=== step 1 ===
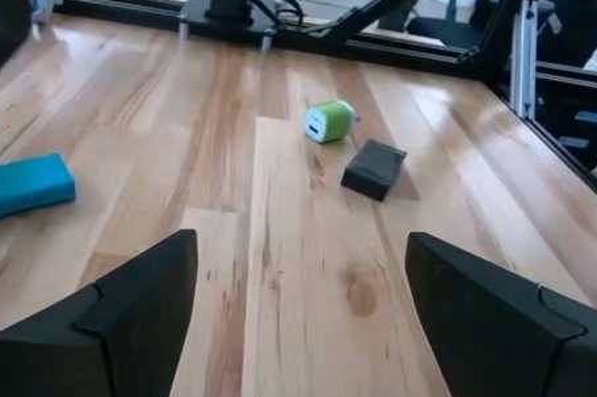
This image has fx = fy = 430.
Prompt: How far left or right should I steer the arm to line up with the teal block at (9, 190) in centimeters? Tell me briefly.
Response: Just about 16 centimeters to the left.

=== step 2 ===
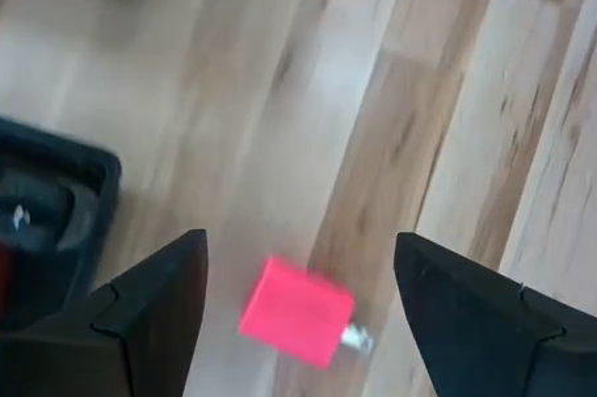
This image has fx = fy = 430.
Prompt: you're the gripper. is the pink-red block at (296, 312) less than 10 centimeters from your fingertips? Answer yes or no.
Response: yes

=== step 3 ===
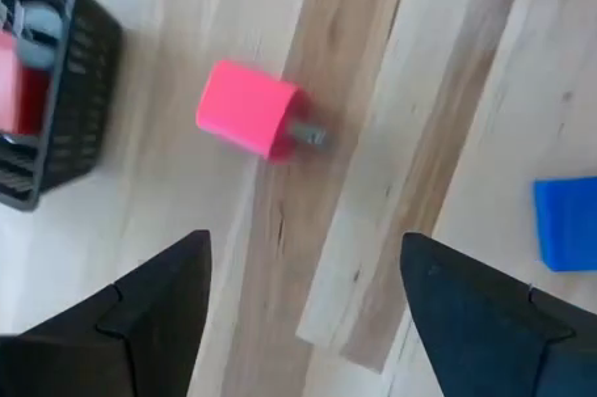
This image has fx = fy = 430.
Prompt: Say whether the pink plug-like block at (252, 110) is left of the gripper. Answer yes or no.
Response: yes

